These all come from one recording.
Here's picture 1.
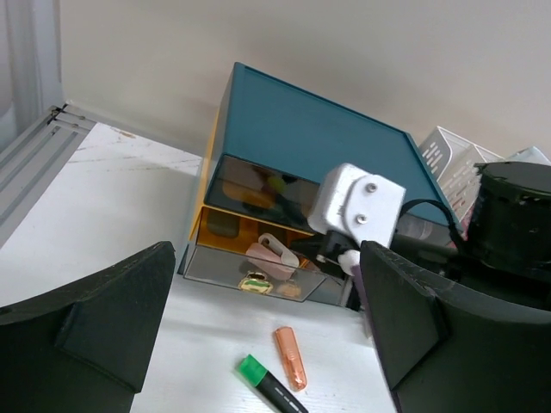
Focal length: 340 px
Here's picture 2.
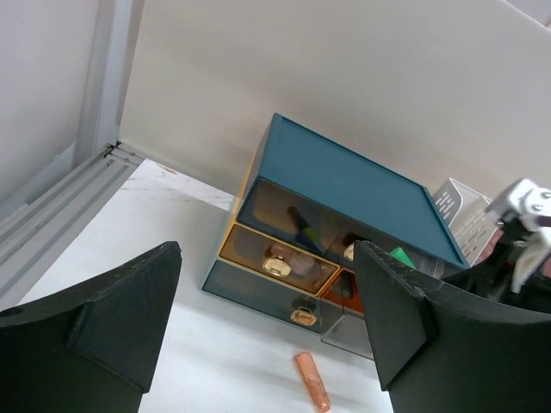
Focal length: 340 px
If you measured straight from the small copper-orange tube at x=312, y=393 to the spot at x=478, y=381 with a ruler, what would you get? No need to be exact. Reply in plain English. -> Straight-line distance, the small copper-orange tube at x=312, y=393 to the spot at x=478, y=381: 47 cm.
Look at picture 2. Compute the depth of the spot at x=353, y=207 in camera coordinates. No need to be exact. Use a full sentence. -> The distance between the lens and the spot at x=353, y=207 is 45 cm.
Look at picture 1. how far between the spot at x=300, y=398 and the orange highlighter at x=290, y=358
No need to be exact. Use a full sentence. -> The 3D distance between the spot at x=300, y=398 and the orange highlighter at x=290, y=358 comes to 5 cm.
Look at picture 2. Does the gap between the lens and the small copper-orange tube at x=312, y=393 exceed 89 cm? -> no
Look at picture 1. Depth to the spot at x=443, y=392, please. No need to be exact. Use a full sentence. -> From the lens, the spot at x=443, y=392 is about 8 cm away.
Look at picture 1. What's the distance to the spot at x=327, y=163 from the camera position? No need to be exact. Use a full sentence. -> The spot at x=327, y=163 lies at roughly 41 cm from the camera.
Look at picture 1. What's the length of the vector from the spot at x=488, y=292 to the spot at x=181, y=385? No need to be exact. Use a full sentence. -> The actual distance between the spot at x=488, y=292 and the spot at x=181, y=385 is close to 34 cm.
